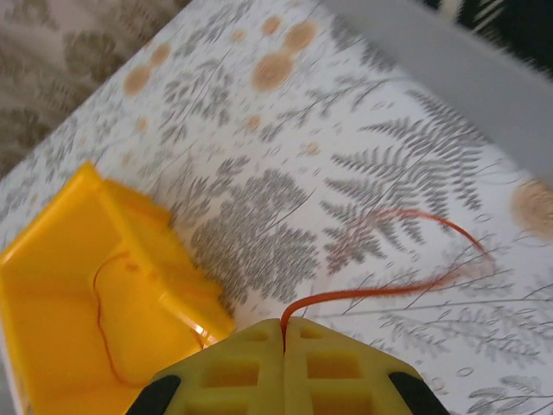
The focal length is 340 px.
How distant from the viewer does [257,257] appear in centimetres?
26.1

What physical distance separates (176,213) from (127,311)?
9.5 cm

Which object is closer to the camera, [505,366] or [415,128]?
[505,366]

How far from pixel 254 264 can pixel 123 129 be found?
23.3cm

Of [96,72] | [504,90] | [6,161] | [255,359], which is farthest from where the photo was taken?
[6,161]

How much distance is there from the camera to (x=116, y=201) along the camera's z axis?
9.33 inches

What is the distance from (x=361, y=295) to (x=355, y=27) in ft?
0.689

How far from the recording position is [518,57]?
14.9 centimetres

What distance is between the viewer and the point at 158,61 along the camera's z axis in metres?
0.385

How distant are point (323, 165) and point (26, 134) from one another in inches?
16.48

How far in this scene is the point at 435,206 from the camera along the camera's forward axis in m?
0.219

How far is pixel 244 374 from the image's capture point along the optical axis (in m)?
0.074

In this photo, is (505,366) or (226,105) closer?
(505,366)

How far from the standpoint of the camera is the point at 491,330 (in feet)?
0.615

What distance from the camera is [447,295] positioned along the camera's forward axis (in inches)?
7.93

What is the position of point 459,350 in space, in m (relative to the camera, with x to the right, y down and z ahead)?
(0.103, 0.082, 0.191)

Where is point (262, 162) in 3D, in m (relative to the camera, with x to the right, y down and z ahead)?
(-0.014, -0.038, 0.285)
